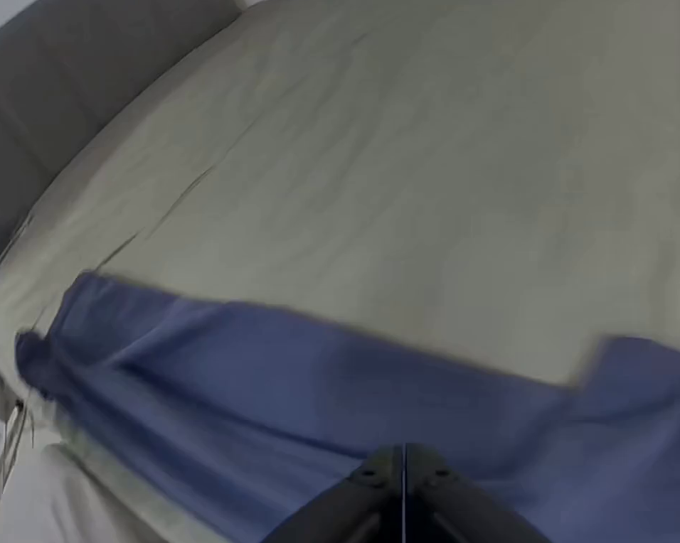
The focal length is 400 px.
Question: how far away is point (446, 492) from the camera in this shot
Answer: 8 centimeters

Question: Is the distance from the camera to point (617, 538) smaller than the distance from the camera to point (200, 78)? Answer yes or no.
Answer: Yes

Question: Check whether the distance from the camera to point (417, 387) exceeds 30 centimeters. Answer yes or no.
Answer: No

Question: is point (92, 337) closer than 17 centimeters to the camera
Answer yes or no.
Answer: No

